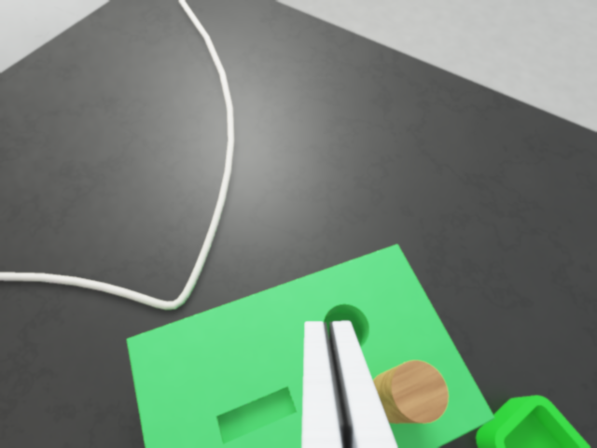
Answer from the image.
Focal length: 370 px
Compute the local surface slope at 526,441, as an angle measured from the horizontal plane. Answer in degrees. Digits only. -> 0
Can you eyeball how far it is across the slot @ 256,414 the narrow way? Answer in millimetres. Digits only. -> 12
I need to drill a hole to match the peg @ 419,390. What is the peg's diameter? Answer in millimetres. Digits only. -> 22
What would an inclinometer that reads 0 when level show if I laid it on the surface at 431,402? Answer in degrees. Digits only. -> 0
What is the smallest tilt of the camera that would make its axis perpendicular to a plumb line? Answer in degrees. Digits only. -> 61
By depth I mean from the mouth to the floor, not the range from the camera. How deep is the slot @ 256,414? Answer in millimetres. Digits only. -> 5
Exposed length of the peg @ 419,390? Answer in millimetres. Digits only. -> 37
